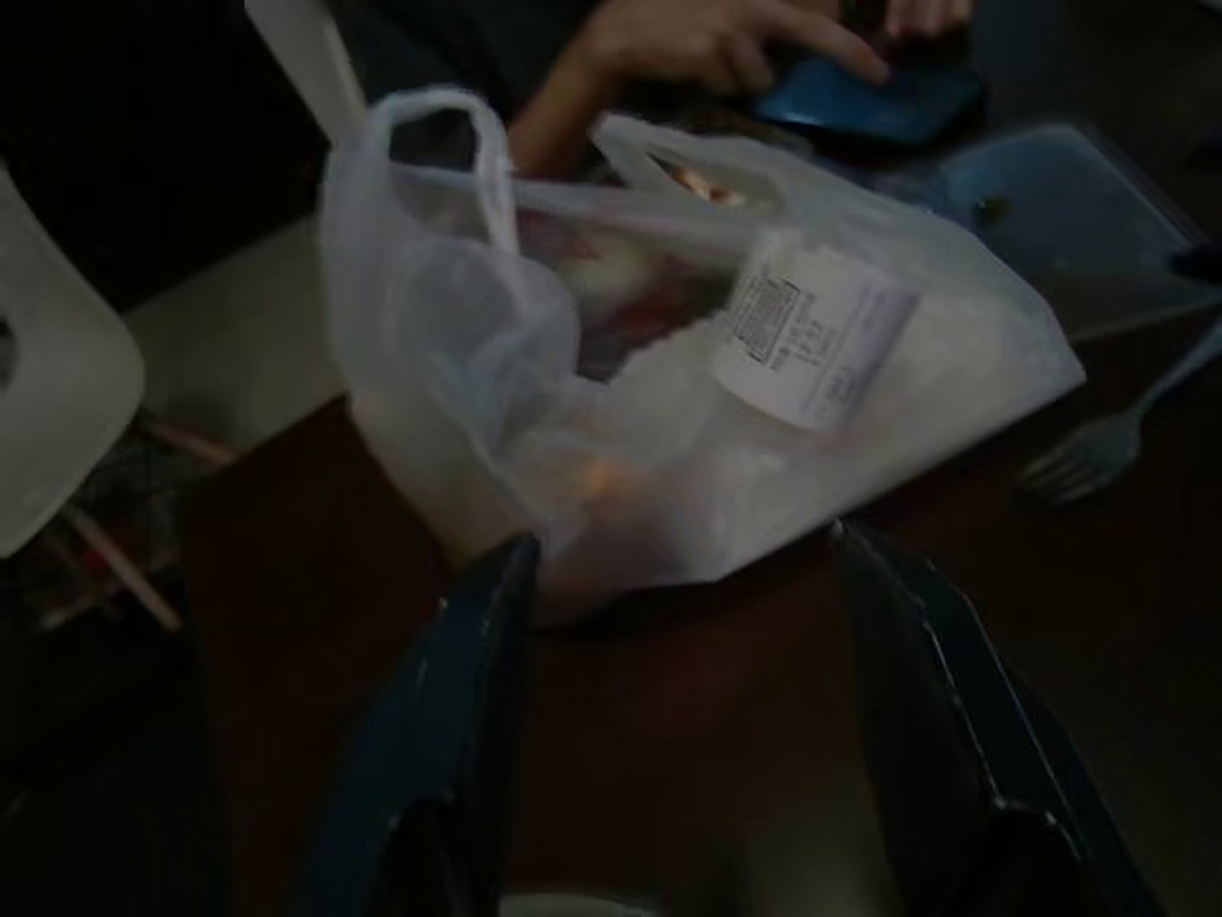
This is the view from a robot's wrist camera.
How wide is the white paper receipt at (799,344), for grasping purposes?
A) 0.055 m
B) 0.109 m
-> A
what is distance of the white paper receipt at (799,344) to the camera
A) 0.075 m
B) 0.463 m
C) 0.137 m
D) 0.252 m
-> D
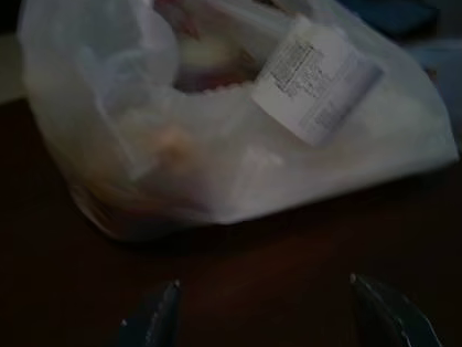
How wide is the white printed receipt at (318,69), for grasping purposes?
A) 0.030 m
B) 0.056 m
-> B
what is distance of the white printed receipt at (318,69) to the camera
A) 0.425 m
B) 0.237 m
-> B
